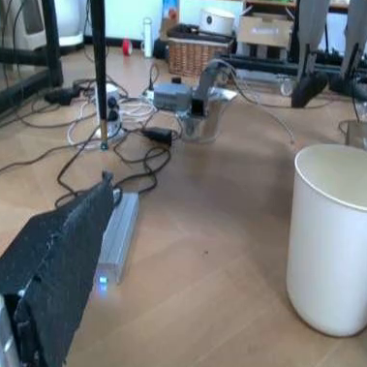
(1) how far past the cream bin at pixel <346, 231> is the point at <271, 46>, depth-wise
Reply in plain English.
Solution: The point at <271, 46> is farther by 1.49 m.
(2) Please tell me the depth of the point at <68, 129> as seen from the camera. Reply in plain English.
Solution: Maybe 1.43 m.
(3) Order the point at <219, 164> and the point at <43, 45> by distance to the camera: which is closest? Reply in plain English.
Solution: I'd say the point at <219, 164>.
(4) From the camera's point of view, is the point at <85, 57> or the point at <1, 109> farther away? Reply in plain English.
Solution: The point at <85, 57> is further away.
